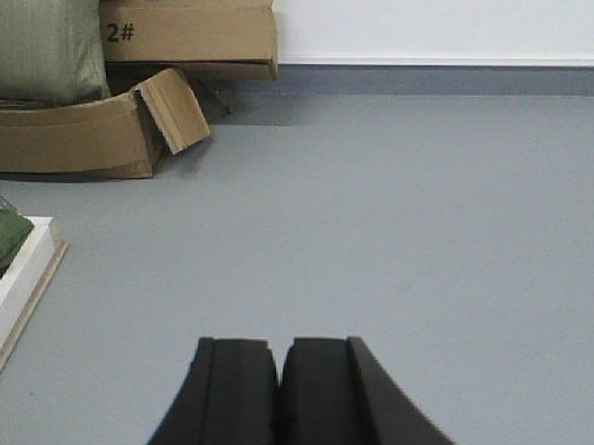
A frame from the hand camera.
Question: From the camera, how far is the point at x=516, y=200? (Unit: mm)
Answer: about 1766mm

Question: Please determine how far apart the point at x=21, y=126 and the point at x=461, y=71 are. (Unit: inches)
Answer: about 55.5in

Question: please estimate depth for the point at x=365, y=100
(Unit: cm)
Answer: about 224.7cm

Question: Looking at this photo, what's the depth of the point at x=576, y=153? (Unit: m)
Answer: about 1.951m

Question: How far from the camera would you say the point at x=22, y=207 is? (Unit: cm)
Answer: about 175.4cm

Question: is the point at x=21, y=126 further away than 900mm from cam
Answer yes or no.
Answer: yes

